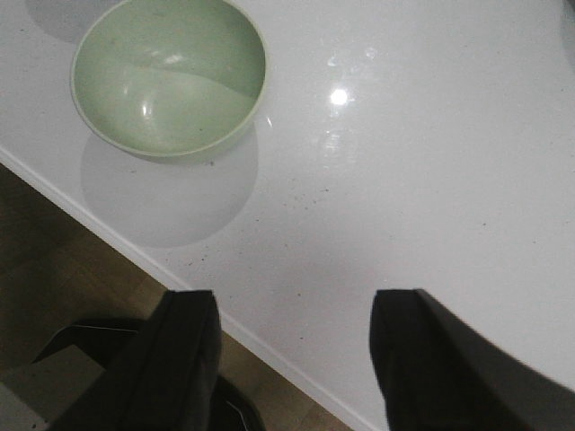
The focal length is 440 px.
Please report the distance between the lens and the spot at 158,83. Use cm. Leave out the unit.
35.0
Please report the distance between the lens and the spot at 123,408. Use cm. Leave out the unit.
7.5
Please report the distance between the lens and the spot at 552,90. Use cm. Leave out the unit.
36.7
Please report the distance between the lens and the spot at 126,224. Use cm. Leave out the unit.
32.8
